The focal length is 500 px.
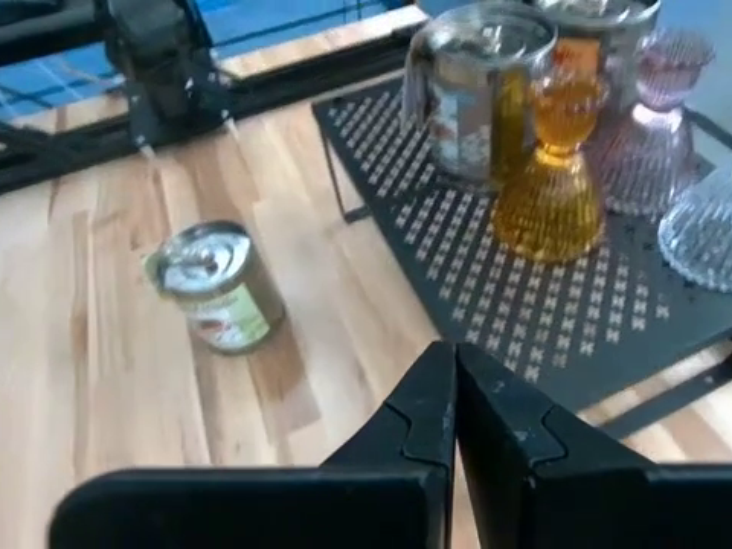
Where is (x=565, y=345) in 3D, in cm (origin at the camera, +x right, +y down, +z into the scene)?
(10.0, 3.5, 23.9)

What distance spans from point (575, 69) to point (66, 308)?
0.489 m

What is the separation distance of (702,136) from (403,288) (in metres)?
1.749

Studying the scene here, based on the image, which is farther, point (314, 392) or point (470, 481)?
point (314, 392)

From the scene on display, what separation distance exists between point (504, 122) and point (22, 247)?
1.766 ft

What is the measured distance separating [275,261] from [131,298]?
0.140m

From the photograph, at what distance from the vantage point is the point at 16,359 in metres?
0.471

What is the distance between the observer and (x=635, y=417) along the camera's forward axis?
13.31 inches

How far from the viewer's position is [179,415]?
1.332ft

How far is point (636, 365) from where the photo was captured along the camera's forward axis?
22.6 cm

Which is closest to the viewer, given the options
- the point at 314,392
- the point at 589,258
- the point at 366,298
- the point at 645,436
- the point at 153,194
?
the point at 589,258

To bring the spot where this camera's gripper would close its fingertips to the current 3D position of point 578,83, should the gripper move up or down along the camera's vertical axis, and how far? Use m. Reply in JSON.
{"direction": "up", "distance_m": 0.112}

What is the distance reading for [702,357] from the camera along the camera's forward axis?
0.356m

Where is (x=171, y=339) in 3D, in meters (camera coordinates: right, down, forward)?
(-0.171, 0.058, 0.456)

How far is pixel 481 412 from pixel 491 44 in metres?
0.247

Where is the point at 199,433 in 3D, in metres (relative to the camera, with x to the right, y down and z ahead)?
(-0.127, 0.123, 0.393)

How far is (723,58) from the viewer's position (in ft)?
6.304

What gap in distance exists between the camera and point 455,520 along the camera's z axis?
1.047 ft

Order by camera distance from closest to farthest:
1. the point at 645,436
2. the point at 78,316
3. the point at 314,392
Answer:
the point at 645,436
the point at 314,392
the point at 78,316

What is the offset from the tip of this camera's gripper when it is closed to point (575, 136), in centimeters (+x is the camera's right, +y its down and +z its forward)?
(8.2, -8.7, 12.7)

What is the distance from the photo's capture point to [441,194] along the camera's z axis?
323mm

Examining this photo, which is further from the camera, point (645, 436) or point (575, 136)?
point (645, 436)

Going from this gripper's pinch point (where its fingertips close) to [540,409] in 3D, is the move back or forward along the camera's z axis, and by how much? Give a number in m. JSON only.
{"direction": "back", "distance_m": 0.037}

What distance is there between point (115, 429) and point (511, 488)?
0.417 meters

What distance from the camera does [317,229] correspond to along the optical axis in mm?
515

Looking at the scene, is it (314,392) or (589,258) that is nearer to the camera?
(589,258)

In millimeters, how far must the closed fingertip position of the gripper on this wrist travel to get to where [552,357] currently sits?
149
